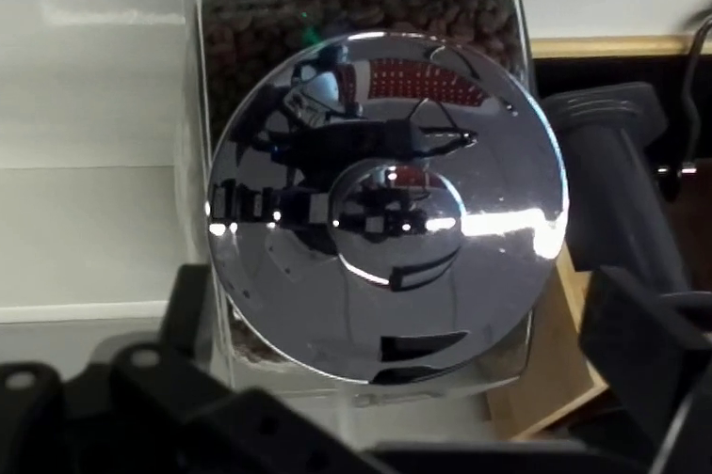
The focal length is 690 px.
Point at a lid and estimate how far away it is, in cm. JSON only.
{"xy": [388, 190], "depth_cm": 22.9}
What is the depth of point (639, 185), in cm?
37.7
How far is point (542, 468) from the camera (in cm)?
9.3
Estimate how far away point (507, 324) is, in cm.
24.6
